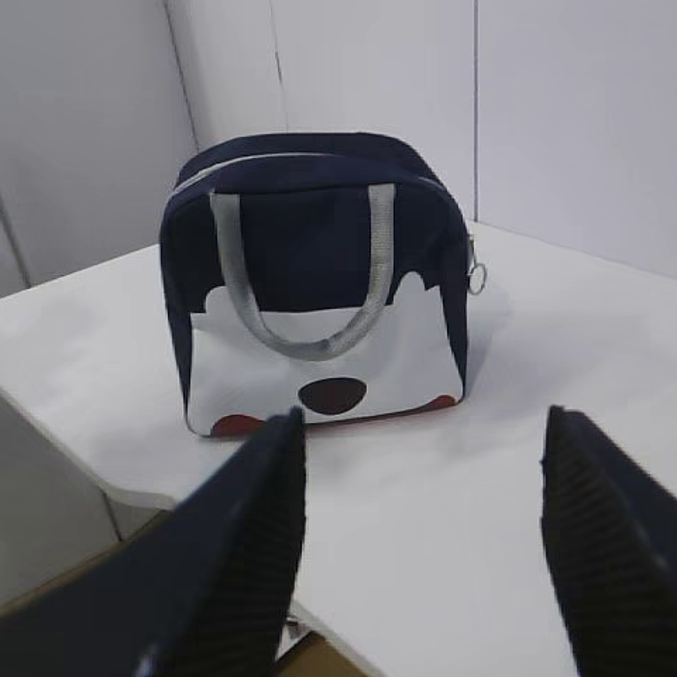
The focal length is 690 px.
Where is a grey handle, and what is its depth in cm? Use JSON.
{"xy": [224, 205], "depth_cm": 48.0}
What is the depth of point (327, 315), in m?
0.510
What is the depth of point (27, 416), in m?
0.629
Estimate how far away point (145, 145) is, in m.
1.316
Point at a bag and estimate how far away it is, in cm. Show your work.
Position in the image: (316, 250)
Edges: (166, 295), (468, 256)
Apparent span = sqrt((468 - 166)^2 + (295 - 256)^2) = 305 px
True span: about 24.0 cm
Distance from the camera = focal length * true span / apparent span = 690 * 24.0 / 305 = 54.3 cm
